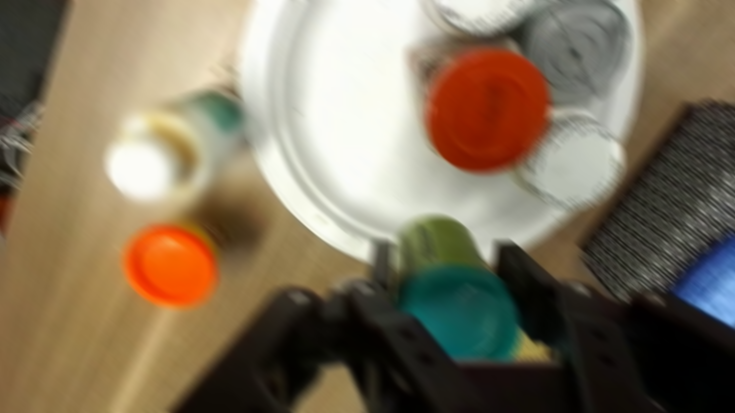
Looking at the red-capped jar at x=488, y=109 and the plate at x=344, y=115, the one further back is the plate.
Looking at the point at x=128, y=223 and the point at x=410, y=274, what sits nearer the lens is the point at x=410, y=274.
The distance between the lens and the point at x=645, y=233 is 24 centimetres.
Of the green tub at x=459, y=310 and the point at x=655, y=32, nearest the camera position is the green tub at x=459, y=310.
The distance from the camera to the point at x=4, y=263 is 31 centimetres.
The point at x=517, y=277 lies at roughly 15 centimetres from the camera.
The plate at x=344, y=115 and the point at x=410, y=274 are 13 centimetres apart.
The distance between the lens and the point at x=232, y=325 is 32 centimetres.
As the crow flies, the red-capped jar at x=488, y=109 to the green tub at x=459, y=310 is 7 centimetres.
